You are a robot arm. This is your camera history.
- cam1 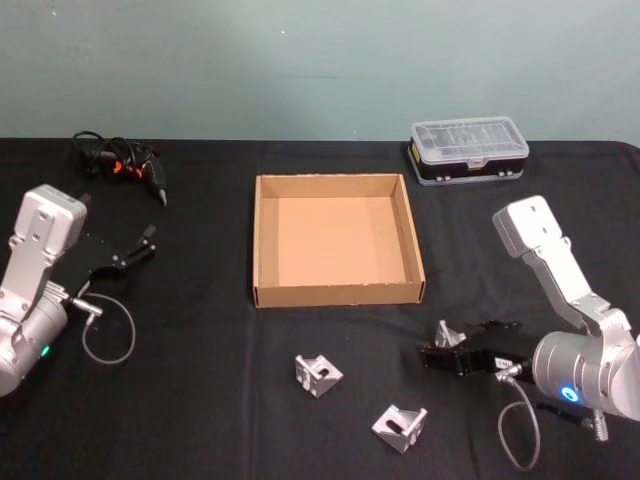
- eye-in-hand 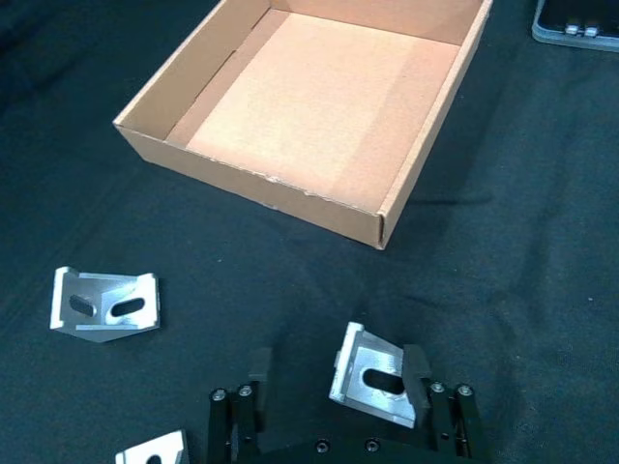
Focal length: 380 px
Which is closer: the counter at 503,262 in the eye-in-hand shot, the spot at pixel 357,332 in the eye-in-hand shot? The spot at pixel 357,332 in the eye-in-hand shot.
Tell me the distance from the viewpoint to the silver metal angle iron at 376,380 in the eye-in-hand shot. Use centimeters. 19.8 centimetres.
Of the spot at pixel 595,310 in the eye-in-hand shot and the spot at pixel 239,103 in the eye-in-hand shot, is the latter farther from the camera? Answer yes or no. Yes.
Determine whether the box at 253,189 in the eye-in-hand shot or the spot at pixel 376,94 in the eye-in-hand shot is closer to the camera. The box at 253,189 in the eye-in-hand shot.
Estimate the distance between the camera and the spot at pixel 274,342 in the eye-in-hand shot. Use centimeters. 21.7 centimetres.
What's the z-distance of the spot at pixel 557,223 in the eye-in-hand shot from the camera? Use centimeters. 22.9 centimetres.
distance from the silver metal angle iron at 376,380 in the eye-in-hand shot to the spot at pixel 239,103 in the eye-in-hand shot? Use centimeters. 23.1 centimetres.
